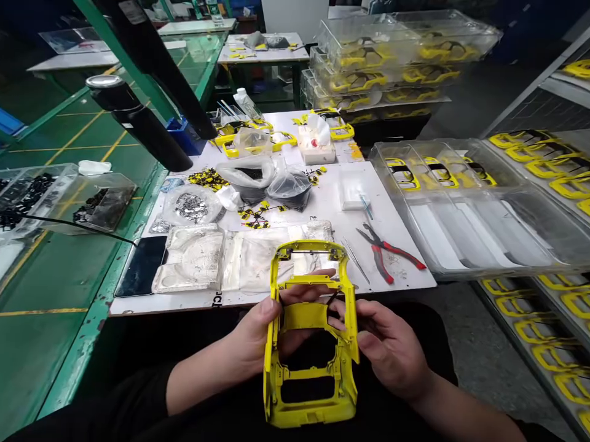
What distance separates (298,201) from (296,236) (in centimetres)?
11.6

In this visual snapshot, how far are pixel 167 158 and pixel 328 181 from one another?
46.6 cm

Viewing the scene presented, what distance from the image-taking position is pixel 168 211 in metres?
0.47

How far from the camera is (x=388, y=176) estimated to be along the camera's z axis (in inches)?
25.00

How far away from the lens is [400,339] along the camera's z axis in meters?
0.22

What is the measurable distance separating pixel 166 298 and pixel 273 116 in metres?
3.08

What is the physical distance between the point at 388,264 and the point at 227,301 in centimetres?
32.6

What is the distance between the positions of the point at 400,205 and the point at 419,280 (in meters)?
0.31

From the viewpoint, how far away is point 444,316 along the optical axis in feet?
3.15

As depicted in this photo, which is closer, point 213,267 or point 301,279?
point 301,279

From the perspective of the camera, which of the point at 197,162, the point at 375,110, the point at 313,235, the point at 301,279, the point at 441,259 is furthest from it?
the point at 375,110

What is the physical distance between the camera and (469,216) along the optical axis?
0.60 m

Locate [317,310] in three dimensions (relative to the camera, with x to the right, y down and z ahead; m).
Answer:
(0.031, 0.159, 0.255)

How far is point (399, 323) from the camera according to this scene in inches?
8.96

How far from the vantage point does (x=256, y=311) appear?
0.628 ft

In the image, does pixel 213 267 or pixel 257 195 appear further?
pixel 257 195

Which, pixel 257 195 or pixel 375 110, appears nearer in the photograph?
pixel 257 195

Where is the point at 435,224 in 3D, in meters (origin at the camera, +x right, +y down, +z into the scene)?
(0.442, 0.016, 0.596)

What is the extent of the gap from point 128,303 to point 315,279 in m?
0.38

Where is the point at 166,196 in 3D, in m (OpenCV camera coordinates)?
(-0.316, -0.078, 0.488)

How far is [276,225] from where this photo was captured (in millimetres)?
452

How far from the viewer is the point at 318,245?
0.25m

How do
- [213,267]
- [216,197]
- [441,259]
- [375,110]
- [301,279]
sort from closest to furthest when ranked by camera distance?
[301,279] < [213,267] < [216,197] < [441,259] < [375,110]
